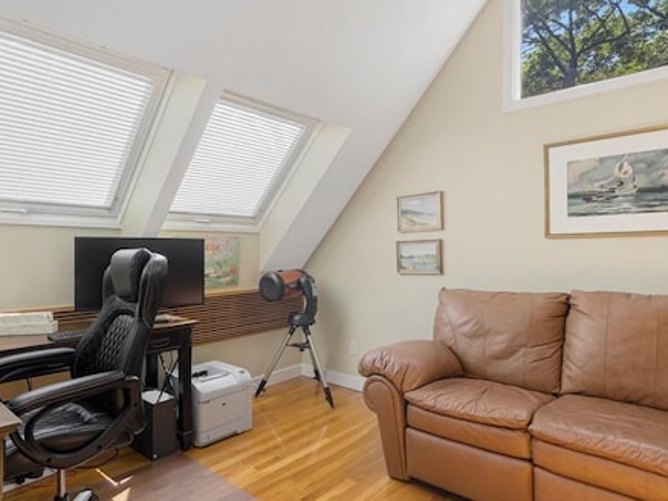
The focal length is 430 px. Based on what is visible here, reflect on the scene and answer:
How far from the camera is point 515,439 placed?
78.3 inches

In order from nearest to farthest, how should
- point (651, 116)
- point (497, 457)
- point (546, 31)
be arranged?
point (497, 457) < point (651, 116) < point (546, 31)

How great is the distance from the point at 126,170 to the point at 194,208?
0.67 metres

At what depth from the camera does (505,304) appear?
264 centimetres

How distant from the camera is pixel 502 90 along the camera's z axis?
124 inches

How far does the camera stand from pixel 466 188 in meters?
3.28

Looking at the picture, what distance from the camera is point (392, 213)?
369 centimetres

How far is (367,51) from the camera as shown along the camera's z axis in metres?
2.85

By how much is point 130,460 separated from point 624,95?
3.68 metres

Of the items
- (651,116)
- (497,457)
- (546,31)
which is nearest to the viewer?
(497,457)

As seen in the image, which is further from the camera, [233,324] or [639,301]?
[233,324]

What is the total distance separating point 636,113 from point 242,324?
3.14 m

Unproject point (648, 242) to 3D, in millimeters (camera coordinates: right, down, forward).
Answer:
(1810, -45, 2613)

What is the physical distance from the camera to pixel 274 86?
8.91 ft

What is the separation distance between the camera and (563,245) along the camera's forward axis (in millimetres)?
2878

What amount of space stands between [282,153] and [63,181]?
163cm

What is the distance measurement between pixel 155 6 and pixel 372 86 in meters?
1.57

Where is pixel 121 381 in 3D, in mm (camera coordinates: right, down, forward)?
(-793, 486, 1533)

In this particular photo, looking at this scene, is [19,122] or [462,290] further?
[462,290]

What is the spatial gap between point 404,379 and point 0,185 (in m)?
2.61

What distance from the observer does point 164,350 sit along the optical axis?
102 inches

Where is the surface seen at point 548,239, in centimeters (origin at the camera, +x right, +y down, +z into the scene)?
(140, -7, 293)

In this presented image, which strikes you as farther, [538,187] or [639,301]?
[538,187]
